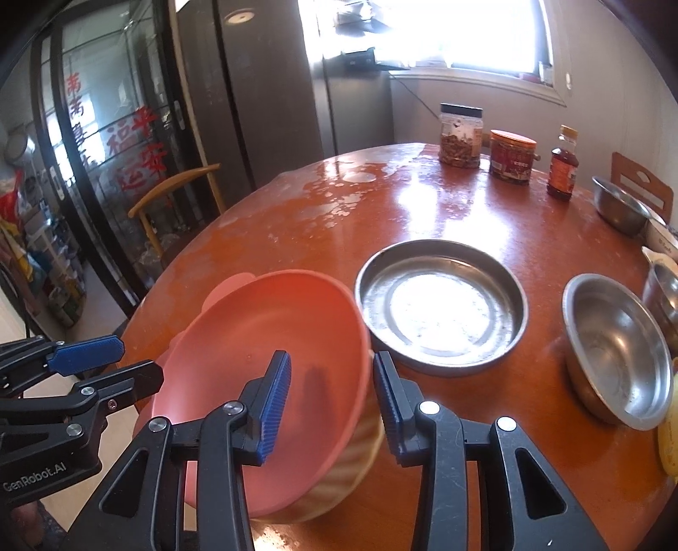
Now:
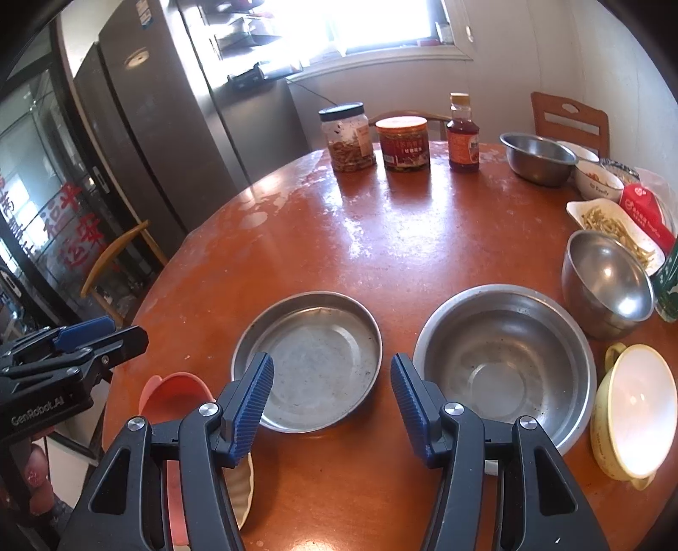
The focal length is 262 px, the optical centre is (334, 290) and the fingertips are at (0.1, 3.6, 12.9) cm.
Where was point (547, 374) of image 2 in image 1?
[634, 367]
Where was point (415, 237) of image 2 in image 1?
[510, 239]
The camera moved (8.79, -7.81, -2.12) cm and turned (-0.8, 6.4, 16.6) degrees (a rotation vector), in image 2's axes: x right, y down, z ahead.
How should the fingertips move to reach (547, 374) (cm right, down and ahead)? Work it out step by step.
In image 1: (634, 367)
Lens distortion: too large to triangulate
Estimated depth: about 15.2 cm
Right of the camera: about 17.3 cm
Down from the camera: about 6.8 cm
From the fingertips = (right, down, depth) - fingertips = (17.3, 6.8, 15.2) - (0.1, 3.6, 12.9) = (17.2, 3.2, 2.3) cm
Between the fingers? no
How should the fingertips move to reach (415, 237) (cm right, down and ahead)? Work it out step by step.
In image 1: (510, 239)
Lens distortion: too large to triangulate
Estimated depth: about 31.6 cm
Right of the camera: about 10.3 cm
Down from the camera: about -6.7 cm
From the fingertips = (right, down, depth) - fingertips = (10.3, -6.7, 31.6) - (0.1, 3.6, 12.9) = (10.2, -10.3, 18.7) cm
Between the fingers? no
